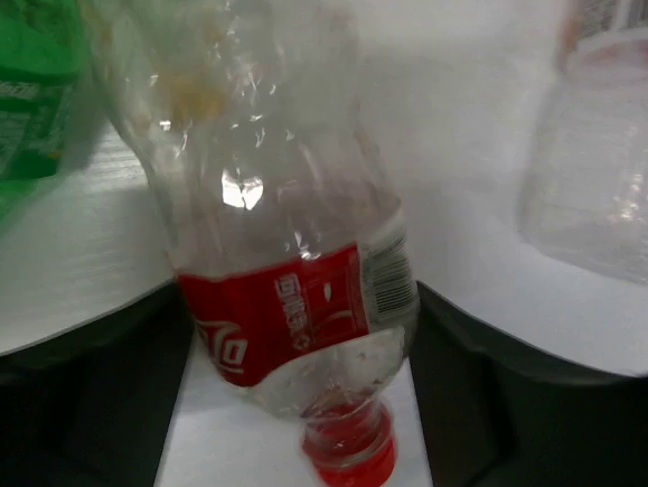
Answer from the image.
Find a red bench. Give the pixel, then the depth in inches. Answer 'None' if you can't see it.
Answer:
None
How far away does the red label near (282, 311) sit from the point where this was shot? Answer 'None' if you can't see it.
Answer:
4.4 inches
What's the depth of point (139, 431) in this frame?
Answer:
4.1 inches
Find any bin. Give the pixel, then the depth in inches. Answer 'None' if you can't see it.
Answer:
None
